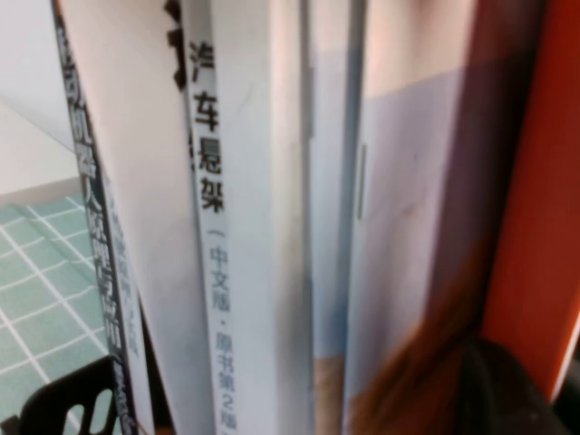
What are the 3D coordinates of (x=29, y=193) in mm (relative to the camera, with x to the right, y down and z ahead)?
(-296, -36, 643)

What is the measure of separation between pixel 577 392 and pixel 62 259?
0.519 metres

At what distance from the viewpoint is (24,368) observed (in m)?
0.411

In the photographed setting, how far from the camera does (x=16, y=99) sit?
84.6 cm

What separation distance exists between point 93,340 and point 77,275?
0.319 feet

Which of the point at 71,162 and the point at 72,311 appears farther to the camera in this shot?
the point at 71,162

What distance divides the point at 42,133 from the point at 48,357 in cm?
47.0

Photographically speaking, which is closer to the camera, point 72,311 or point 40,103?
point 72,311

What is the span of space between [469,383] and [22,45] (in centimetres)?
84.6

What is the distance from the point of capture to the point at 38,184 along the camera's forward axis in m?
0.654

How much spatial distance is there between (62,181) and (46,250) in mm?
141

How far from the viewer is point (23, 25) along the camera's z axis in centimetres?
76.8

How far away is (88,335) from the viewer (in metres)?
0.446

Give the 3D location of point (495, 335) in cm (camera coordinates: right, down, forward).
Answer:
(4.2, 2.2, 10.9)

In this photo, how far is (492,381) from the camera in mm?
92

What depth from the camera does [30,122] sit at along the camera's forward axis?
2.733 ft

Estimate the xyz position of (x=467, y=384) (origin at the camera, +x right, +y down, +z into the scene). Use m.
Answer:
(0.036, 0.031, 0.107)

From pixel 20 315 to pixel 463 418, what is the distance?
17.25 inches

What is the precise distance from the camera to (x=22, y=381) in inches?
15.75

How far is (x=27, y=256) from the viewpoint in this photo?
21.18 inches

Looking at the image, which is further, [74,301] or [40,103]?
[40,103]
